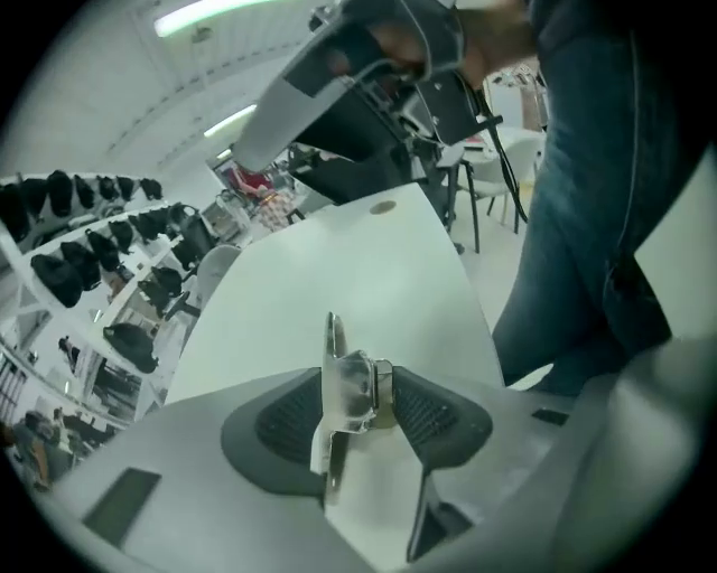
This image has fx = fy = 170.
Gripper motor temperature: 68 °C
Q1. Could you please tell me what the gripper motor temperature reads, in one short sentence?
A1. The gripper motor temperature is 68 °C.

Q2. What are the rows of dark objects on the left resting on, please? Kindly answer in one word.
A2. Shelves

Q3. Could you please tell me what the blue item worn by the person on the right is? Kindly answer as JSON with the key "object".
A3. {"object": "jeans"}

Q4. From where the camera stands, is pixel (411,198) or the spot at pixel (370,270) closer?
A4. The spot at pixel (370,270).

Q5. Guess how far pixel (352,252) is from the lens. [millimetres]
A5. 294 millimeters.

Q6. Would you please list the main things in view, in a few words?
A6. White table, gripper, jeans, shelves, chair, ceiling lights

